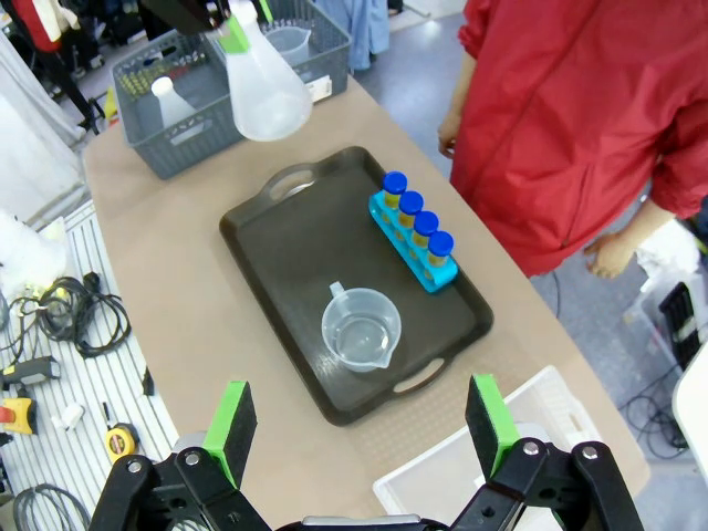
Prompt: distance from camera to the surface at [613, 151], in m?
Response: 0.477 meters

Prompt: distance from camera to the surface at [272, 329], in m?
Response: 0.563 meters

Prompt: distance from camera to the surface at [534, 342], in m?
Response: 0.576 meters

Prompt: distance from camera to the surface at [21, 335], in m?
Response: 0.677 meters

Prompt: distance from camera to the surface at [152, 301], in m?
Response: 0.621 meters

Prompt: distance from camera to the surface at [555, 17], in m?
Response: 0.432 meters

